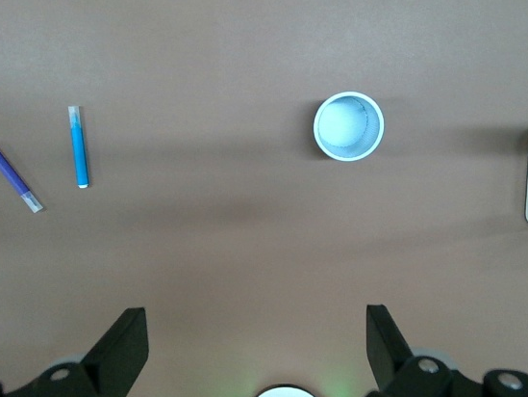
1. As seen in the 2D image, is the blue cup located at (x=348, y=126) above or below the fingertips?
In the 2D image, the blue cup located at (x=348, y=126) is above the fingertips.
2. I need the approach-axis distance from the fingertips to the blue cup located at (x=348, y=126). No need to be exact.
42 centimeters.
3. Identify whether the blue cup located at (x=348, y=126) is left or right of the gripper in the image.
Confirmed: right.
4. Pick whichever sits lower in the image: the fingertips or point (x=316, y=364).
Point (x=316, y=364) is lower in the image.
